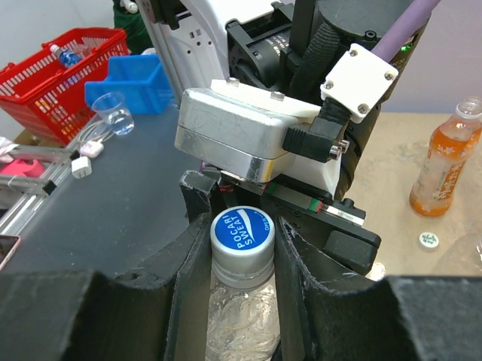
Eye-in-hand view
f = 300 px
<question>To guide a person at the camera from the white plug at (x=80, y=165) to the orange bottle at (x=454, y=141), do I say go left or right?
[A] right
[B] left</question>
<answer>A</answer>
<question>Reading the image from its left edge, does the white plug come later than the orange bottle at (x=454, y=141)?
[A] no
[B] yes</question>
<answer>A</answer>
